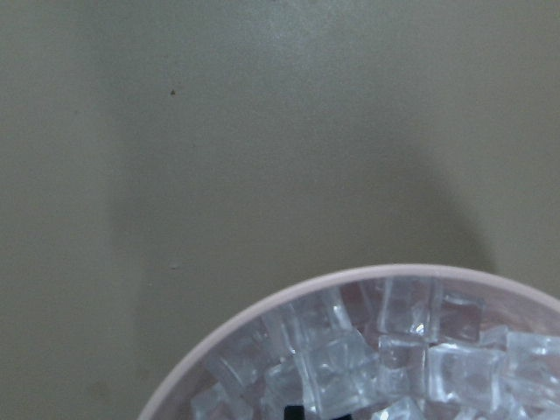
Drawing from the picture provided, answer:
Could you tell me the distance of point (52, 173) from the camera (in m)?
0.23

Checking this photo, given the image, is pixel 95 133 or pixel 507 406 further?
pixel 95 133

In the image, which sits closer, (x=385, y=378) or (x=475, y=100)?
(x=385, y=378)

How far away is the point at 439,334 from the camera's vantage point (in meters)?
0.17

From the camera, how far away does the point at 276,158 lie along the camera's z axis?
22.4 centimetres

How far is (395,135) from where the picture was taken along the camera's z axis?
22.3cm

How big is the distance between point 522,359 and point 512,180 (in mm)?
106

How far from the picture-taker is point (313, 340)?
16.1cm

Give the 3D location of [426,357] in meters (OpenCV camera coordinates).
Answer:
(0.059, 0.061, 0.165)

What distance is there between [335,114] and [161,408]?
163 mm

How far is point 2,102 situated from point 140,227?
0.10 metres

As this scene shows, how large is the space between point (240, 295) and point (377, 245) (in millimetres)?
82

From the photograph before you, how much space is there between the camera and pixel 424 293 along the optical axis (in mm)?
163

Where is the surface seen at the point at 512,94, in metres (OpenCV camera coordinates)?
(0.127, -0.063, 0.222)

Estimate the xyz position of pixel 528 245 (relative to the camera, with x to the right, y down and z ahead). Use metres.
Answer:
(0.138, 0.020, 0.225)

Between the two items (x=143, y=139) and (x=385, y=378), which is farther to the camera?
(x=143, y=139)

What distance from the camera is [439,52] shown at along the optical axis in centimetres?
22.1

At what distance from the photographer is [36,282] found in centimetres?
22.7

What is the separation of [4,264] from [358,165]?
0.21 meters

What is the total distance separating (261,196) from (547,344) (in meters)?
0.14

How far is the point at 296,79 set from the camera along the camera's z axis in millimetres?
222
